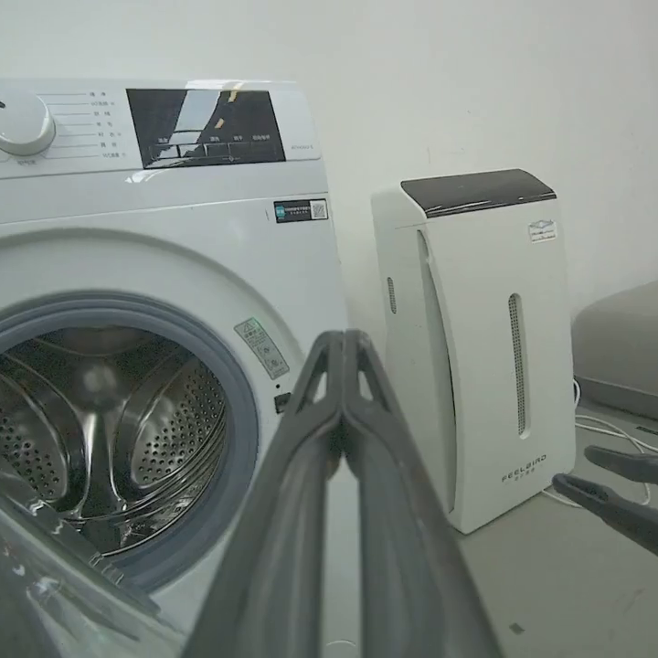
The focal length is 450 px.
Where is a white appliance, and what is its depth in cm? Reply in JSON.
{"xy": [471, 252], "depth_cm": 86.7}
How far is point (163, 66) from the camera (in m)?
0.852
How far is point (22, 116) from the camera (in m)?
0.382
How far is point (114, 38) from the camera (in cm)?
80.9
